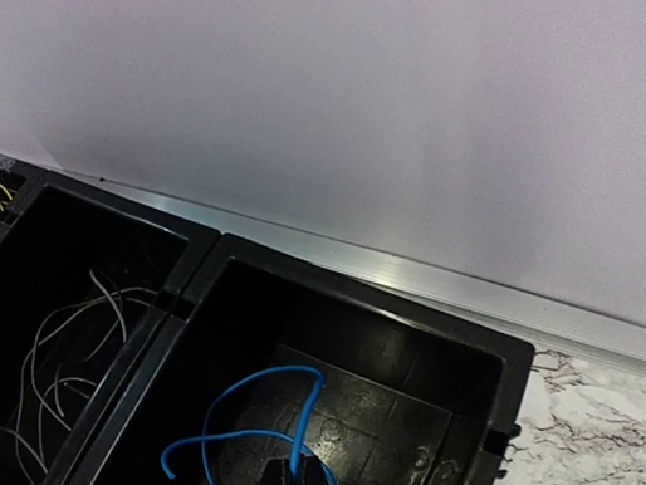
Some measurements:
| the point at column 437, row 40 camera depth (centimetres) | 13.5 |
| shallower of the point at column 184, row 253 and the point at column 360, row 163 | point at column 184, row 253 |
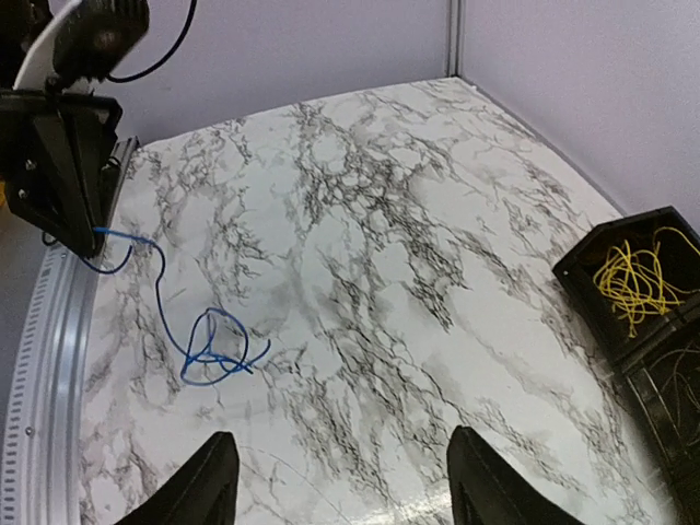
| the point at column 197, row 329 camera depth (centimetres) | 36.6 |
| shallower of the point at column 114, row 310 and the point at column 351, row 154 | point at column 114, row 310 |
